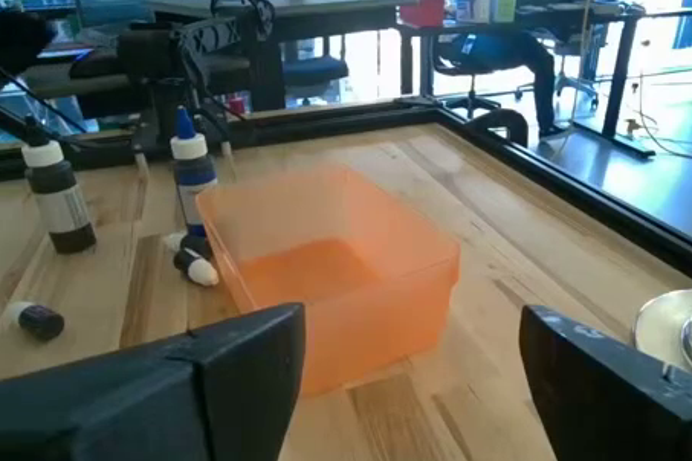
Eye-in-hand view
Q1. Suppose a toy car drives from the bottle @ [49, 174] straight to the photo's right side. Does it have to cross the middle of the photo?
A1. Yes

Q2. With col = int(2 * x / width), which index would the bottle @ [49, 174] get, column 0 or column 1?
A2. Column 0

